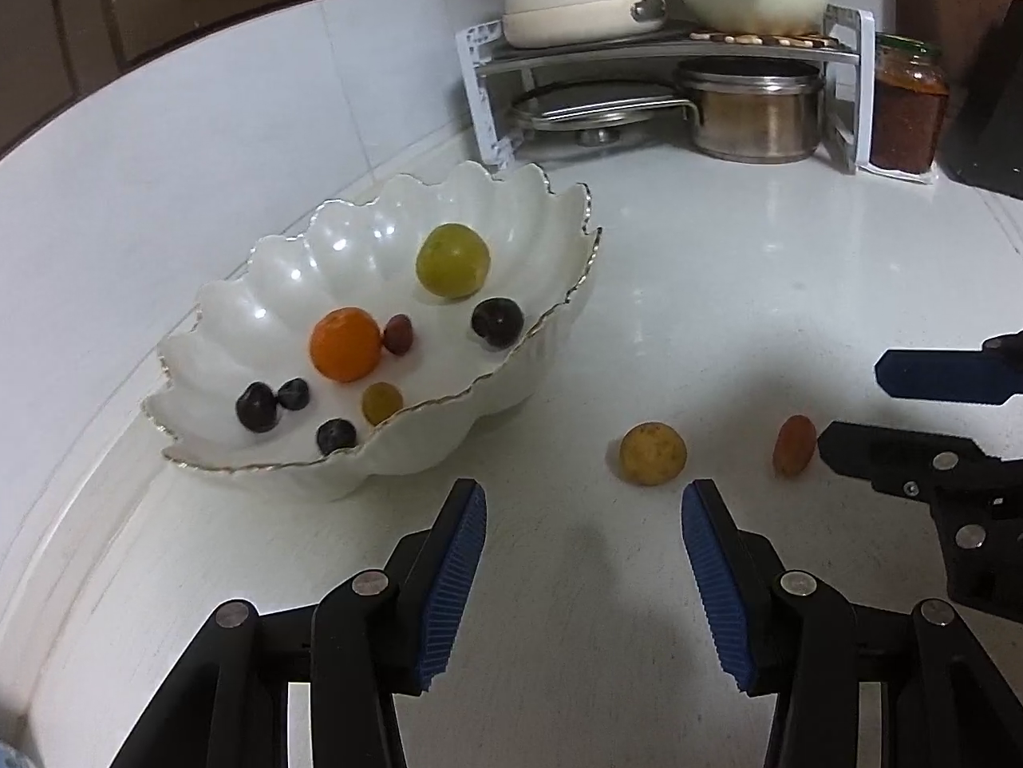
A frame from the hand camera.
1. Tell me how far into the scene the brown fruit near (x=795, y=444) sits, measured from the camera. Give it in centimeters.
19.2 cm
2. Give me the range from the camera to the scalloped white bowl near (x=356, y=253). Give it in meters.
0.345 m
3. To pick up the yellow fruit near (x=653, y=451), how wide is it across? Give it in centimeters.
2.8 cm
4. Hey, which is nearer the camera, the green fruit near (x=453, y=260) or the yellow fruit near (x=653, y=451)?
The yellow fruit
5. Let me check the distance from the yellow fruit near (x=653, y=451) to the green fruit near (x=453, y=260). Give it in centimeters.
17.6 cm
